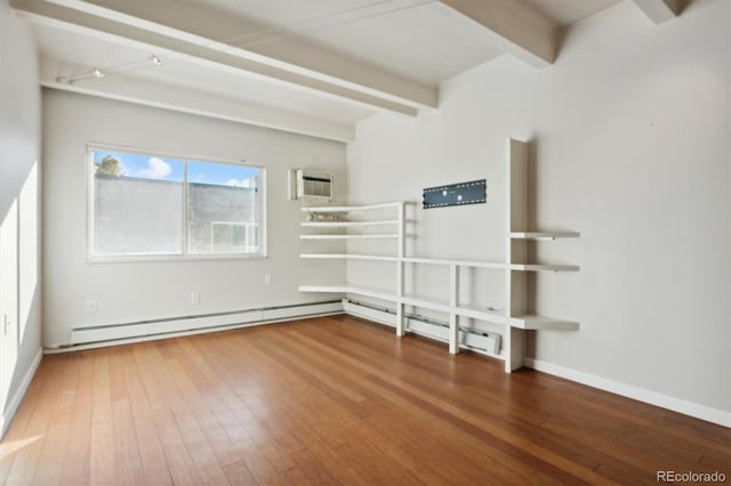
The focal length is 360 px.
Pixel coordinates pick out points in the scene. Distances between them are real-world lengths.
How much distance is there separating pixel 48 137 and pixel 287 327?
315 cm

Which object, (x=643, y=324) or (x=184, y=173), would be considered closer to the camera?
(x=643, y=324)

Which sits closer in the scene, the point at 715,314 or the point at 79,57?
the point at 715,314

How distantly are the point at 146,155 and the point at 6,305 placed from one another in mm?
2400

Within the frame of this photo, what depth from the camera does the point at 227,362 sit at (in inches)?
132

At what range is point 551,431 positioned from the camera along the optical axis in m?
2.13

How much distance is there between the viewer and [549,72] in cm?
304

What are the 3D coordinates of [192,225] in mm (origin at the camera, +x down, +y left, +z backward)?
(-215, 2105, -4426)

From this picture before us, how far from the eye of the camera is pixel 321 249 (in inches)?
214

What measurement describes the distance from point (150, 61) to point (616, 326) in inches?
177

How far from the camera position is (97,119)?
3.77m

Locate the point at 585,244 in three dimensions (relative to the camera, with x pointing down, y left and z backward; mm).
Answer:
(13, -1721, -2848)

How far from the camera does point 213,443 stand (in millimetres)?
2021

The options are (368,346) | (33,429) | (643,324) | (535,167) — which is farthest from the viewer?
(368,346)

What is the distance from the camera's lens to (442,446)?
6.50ft

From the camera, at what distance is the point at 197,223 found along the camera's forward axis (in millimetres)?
4461

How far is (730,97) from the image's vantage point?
2.18m

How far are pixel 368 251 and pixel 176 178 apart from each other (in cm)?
258

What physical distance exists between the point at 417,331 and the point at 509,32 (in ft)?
10.0

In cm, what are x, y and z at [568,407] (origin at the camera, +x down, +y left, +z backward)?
(111, -136, -244)

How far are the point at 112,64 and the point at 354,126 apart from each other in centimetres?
294

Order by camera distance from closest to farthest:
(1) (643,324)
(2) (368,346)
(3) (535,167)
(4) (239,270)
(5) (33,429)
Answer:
(5) (33,429) → (1) (643,324) → (3) (535,167) → (2) (368,346) → (4) (239,270)

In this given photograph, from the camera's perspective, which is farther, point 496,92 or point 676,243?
point 496,92
